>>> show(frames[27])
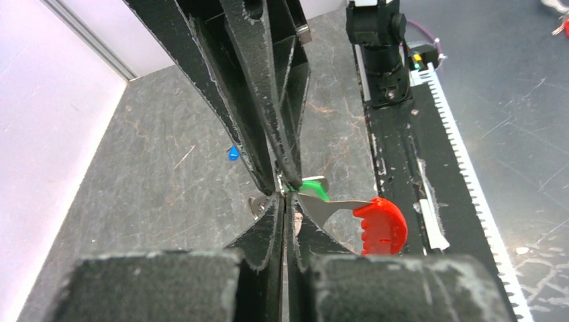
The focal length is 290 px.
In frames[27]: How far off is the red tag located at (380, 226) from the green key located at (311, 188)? 5.7 centimeters.
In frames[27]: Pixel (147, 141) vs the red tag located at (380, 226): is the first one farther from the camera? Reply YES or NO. YES.
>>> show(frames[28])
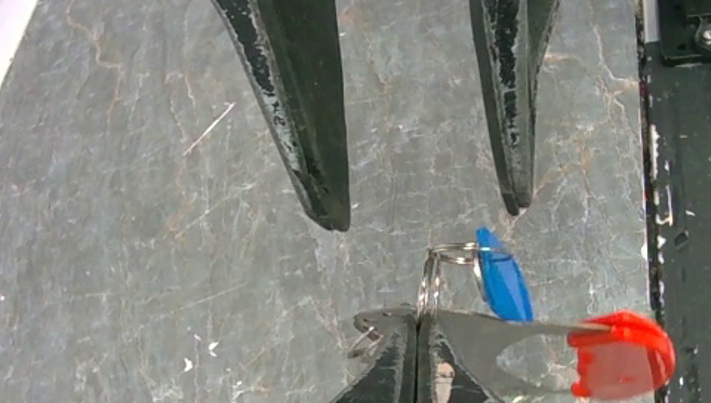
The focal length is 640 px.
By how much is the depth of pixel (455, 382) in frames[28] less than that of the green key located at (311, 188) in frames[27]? 6.0 centimeters.
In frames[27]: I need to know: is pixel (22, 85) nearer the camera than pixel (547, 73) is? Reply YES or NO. NO.
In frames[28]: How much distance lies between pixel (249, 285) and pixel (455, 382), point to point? 44.3 centimeters.
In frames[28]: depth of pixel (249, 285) 53.0 centimeters.
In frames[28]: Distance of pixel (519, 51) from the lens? 10.7 centimeters.
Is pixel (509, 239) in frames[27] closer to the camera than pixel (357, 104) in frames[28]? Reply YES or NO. YES.
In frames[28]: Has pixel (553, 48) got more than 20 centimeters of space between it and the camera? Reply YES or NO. YES.
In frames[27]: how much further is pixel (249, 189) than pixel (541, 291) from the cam 21.4 centimeters.
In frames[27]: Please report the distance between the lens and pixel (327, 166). 49.2 centimeters.
